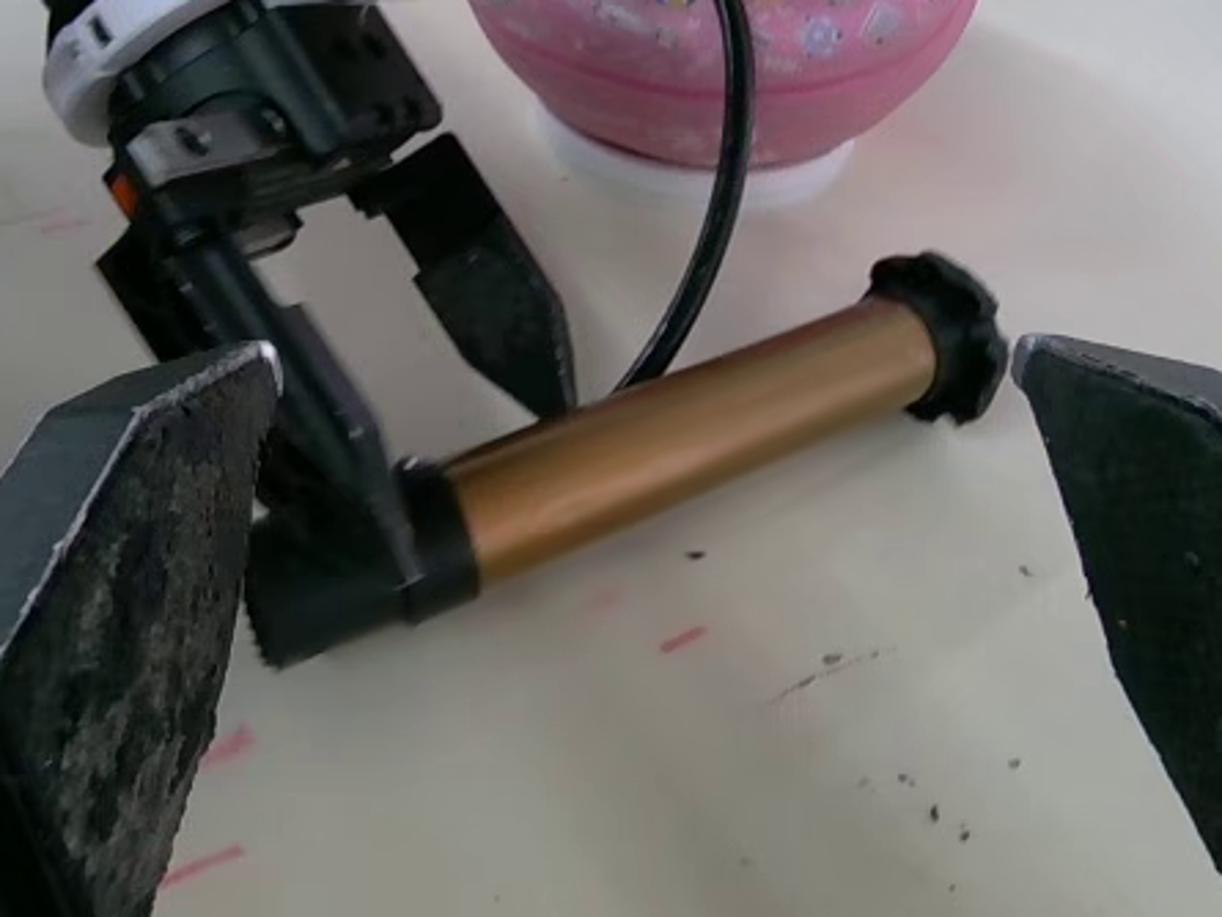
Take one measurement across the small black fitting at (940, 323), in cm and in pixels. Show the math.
Real size ~ 4.4 cm
Edge pixels: (918, 257), (973, 421)
Size in pixels = sqrt((973 - 918)**2 + (421 - 257)**2) = 173 px
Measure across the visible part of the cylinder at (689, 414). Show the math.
Real size ~ 2.7 cm
Edge pixels: (673, 374), (717, 484)
Size in pixels = sqrt((717 - 673)**2 + (484 - 374)**2) = 118 px
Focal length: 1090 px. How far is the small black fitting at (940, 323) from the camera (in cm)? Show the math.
Depth = focal length * real size / size in pixels = 1090 * 4.4 / 173 = 27.7 cm
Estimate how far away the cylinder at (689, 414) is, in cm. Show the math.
Depth = focal length * real size / size in pixels = 1090 * 2.7 / 118 = 24.9 cm
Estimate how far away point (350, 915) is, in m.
0.194
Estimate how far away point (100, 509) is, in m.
0.067
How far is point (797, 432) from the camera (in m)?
0.257
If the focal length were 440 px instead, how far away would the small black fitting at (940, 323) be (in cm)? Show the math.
Depth = focal length * real size / size in pixels = 440 * 4.4 / 173 = 11.2 cm
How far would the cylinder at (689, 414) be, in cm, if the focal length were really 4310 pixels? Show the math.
Depth = focal length * real size / size in pixels = 4310 * 2.7 / 118 = 98.6 cm
